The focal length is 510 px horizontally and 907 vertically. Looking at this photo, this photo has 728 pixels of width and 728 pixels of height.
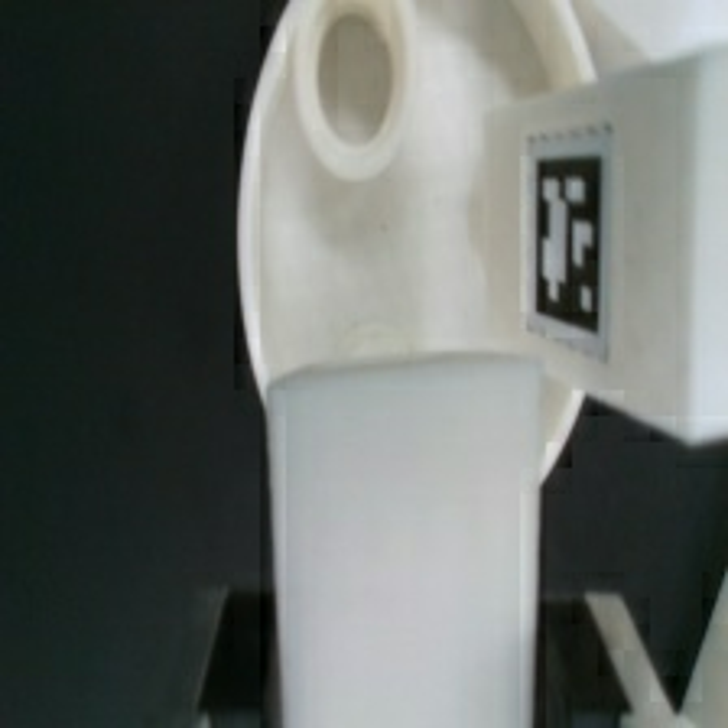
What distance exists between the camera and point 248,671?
0.247 feet

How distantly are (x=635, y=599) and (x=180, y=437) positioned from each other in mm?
160

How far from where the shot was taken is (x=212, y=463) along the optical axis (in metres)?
0.17

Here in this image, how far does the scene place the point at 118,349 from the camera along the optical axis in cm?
16.5

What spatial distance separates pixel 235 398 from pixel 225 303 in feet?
0.06

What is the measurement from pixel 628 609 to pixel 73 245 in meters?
0.20

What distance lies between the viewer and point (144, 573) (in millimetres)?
173

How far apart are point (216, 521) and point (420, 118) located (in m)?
0.10

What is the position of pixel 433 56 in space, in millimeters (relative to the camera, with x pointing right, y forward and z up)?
(20, 157, 52)

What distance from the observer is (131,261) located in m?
0.16

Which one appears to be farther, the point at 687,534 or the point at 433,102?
the point at 687,534

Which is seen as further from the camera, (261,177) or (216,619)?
(261,177)

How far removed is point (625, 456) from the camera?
6.98 inches

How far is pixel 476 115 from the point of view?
159 millimetres

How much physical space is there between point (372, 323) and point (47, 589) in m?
0.12

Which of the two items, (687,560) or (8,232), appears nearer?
(8,232)

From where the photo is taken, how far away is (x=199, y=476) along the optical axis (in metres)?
0.17

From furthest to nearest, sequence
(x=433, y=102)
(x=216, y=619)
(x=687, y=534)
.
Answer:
(x=687, y=534), (x=433, y=102), (x=216, y=619)

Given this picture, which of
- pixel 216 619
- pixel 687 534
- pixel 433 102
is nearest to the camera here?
pixel 216 619

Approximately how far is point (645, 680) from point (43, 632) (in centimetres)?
18.2

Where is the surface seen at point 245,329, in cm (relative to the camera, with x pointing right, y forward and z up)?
(-4.0, 16.7, 0.5)

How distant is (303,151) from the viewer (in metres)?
0.16

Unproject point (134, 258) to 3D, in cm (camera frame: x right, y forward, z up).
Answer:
(-7.4, 16.3, 1.8)
